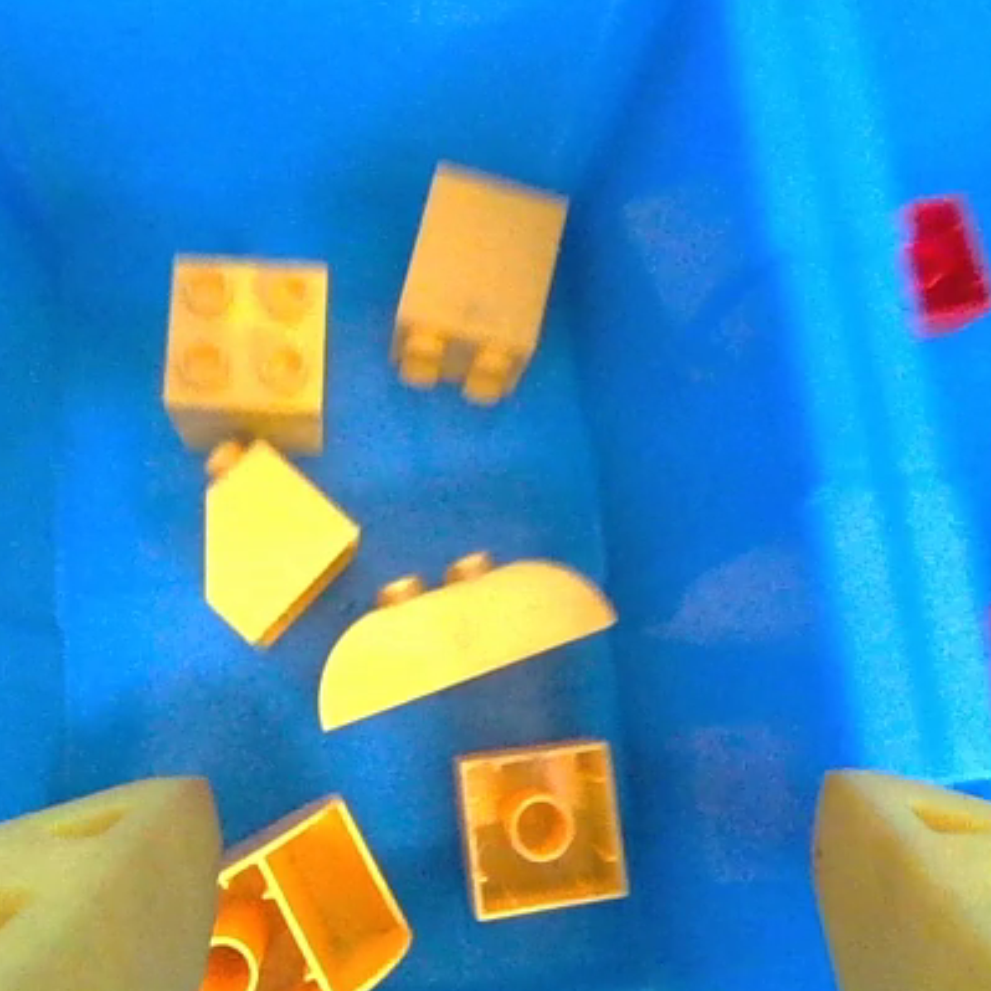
Starting above the red lego at (952,281), does the gripper need to move left in the image to reach the yellow lego at (478,281)? Answer in JSON.
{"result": "yes"}
If this photo were flipped left to right, would the yellow lego at (478,281) appear to the right or left of the red lego at (952,281)? Answer in JSON.
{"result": "right"}
